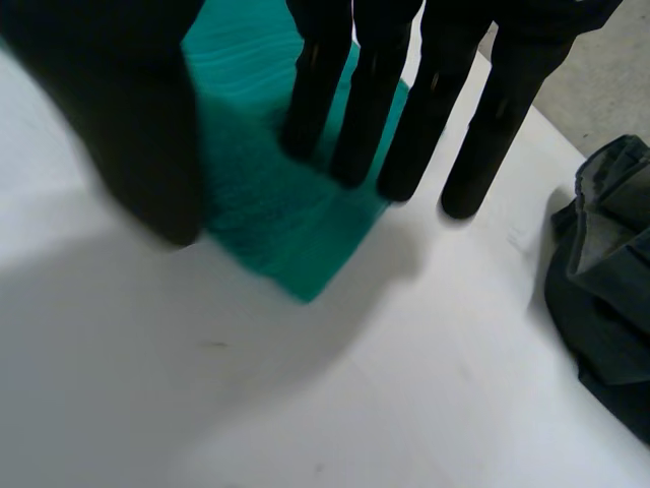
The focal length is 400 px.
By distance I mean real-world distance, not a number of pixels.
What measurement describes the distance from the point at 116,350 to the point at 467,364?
0.406 ft

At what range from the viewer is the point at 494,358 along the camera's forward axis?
16.6cm

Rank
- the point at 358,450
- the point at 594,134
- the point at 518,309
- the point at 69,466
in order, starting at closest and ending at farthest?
the point at 69,466, the point at 358,450, the point at 518,309, the point at 594,134

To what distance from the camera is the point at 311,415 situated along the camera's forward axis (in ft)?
0.360

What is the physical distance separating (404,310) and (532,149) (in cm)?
31.3

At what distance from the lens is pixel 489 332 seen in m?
0.174

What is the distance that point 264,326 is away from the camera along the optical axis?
0.118m

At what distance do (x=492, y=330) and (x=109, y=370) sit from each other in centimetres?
15.0

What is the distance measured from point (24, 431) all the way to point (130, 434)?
19 mm

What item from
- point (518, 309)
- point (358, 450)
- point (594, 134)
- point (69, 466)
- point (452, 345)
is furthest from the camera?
point (594, 134)

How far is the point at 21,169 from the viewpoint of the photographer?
10.6cm

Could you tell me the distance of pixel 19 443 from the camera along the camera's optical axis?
76mm

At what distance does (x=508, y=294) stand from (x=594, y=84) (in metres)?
0.446

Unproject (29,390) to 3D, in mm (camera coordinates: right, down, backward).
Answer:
(-59, 31, -81)

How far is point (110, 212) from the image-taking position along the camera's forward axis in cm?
11.3

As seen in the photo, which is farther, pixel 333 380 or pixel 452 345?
pixel 452 345

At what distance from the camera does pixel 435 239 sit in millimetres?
194

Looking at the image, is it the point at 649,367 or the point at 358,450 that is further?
the point at 649,367

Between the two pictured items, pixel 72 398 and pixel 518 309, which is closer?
pixel 72 398

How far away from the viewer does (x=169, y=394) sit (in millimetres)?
94

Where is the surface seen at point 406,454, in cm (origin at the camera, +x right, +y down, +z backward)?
(2.5, 6.4, -11.8)

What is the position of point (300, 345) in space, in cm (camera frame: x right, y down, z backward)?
(-0.6, 3.1, -12.1)

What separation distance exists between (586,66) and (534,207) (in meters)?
0.334
